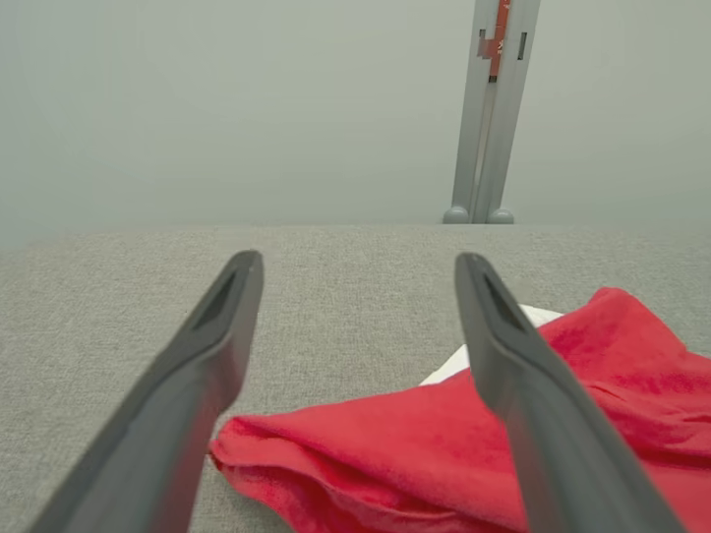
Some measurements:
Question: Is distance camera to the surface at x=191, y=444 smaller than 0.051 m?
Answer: no

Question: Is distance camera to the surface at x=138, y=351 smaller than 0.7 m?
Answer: yes

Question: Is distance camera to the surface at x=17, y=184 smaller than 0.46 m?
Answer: no

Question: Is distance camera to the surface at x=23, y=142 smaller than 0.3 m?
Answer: no

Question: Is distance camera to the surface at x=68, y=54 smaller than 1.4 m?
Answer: yes

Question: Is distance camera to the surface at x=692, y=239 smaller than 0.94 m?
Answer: yes

